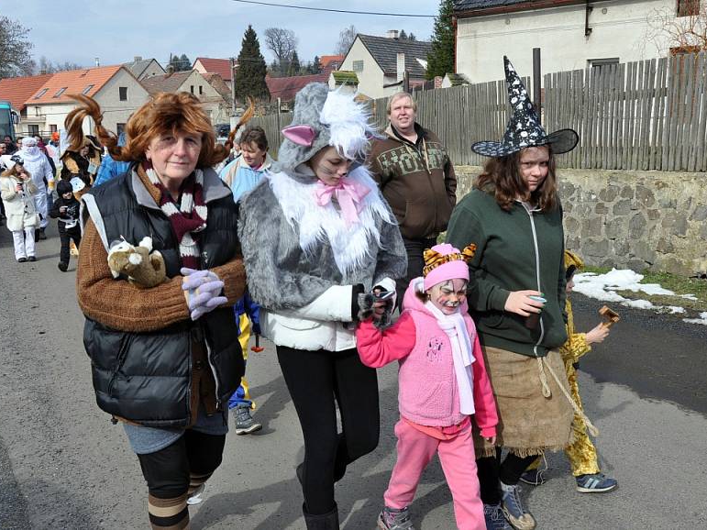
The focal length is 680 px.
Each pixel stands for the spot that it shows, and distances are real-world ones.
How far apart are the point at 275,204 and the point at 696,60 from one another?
686 cm

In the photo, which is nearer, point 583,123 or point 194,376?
point 194,376

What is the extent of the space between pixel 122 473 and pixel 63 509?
43 centimetres

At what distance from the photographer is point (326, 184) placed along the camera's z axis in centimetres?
286

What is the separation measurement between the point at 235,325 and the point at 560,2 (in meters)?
18.5

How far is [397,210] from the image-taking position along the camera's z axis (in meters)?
5.14

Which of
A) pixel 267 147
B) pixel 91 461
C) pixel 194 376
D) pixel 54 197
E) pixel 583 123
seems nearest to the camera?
pixel 194 376

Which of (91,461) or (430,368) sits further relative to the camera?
(91,461)

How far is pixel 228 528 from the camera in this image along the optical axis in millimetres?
3362

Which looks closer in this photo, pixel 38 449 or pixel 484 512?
pixel 484 512

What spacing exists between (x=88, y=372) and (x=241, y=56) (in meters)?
73.5

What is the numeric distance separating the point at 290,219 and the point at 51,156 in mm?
16945

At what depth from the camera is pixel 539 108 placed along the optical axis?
9.54 m

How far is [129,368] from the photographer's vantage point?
2.50 m

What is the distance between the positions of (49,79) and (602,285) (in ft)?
227

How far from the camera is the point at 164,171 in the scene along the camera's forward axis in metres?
2.56

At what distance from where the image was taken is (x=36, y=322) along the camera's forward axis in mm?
7295

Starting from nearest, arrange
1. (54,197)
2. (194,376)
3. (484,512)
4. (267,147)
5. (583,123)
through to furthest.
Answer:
(194,376) → (484,512) → (267,147) → (583,123) → (54,197)

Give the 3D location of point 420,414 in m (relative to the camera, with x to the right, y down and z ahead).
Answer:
(0.29, 0.65, 2.96)

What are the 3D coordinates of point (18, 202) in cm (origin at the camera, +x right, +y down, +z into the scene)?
(-547, -103, 1111)

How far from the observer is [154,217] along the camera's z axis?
8.31ft

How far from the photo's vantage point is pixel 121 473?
12.9 feet

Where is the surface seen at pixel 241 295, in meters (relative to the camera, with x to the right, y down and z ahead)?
(-0.45, 0.12, 2.75)
